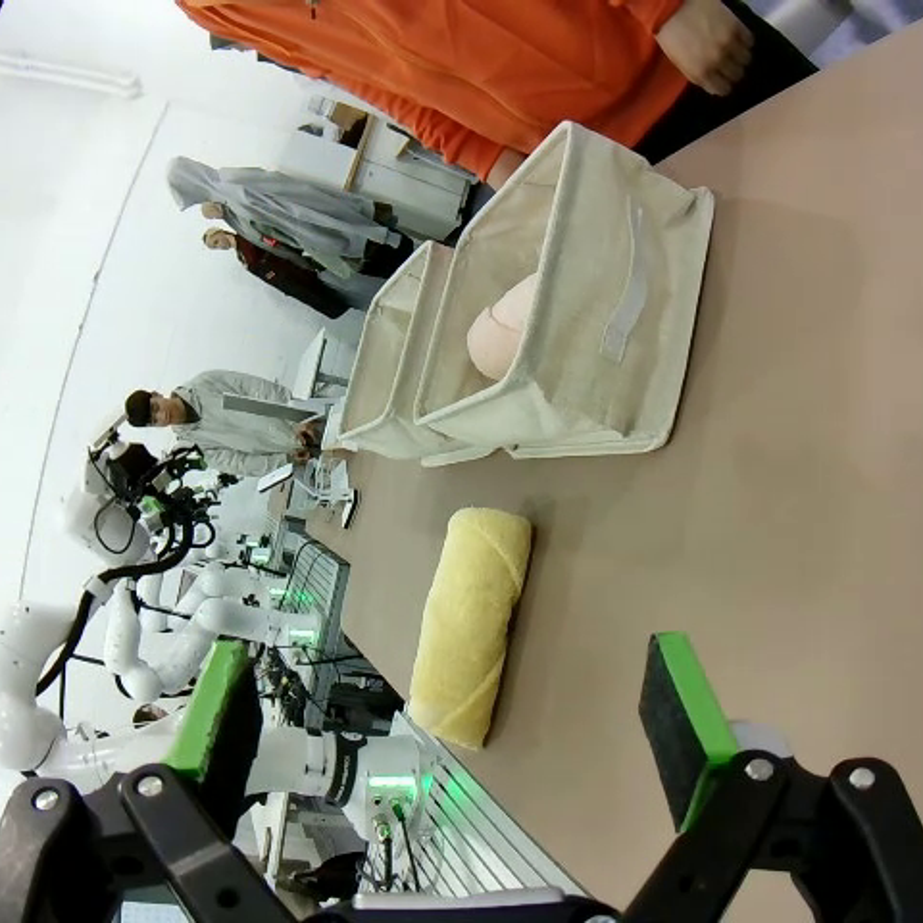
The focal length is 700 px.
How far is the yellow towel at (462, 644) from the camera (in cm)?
63.4
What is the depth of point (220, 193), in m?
2.448
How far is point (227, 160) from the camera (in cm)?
472.6
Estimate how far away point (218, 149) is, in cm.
469.2
